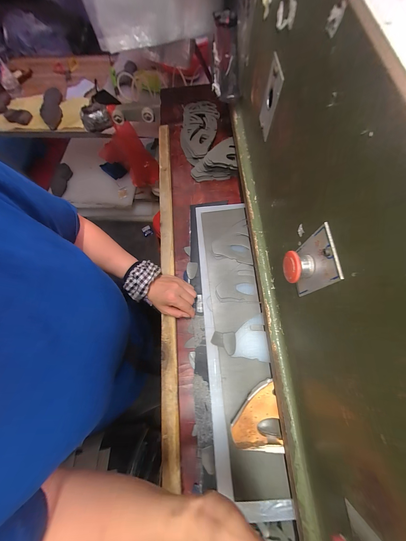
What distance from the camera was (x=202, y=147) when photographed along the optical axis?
58.1 cm

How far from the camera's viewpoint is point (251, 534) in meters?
0.189

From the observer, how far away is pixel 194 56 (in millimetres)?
785

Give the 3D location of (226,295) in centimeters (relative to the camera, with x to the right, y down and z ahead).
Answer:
(5.1, 5.4, 41.8)

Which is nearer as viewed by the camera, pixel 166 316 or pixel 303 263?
pixel 303 263

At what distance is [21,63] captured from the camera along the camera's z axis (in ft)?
3.198

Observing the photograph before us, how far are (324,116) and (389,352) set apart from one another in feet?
0.710

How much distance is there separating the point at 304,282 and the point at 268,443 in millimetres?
277

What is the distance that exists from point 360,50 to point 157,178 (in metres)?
0.974

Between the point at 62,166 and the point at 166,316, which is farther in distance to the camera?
the point at 62,166

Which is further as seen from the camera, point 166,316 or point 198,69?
point 198,69

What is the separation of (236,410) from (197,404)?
0.082 m

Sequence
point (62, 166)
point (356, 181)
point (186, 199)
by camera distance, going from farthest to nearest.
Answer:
point (62, 166) > point (186, 199) > point (356, 181)

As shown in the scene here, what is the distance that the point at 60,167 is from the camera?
1.287m

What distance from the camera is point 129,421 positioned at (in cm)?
105.3

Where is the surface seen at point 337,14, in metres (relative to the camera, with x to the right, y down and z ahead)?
(0.111, -0.212, 0.165)

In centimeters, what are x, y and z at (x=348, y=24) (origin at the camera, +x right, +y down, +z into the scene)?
(11.3, -19.0, 15.4)

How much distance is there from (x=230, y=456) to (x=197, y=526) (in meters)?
0.127

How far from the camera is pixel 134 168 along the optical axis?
99.5 cm

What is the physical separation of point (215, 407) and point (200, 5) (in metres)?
0.757

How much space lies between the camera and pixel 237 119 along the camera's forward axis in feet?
1.653

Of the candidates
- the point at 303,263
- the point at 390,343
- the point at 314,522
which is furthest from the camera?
the point at 314,522

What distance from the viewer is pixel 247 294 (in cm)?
41.6
